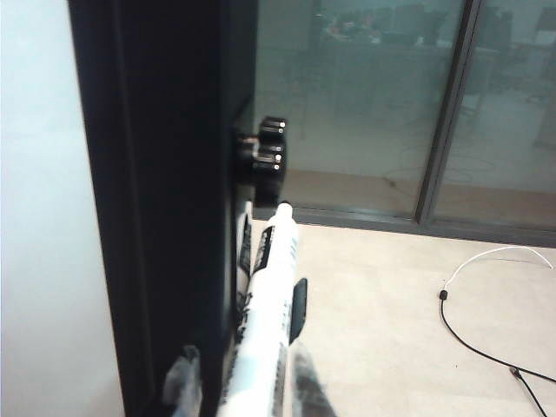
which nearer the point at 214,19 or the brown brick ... not in the image
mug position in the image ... can't see any mug
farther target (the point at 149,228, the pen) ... pen
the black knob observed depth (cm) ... 8.8
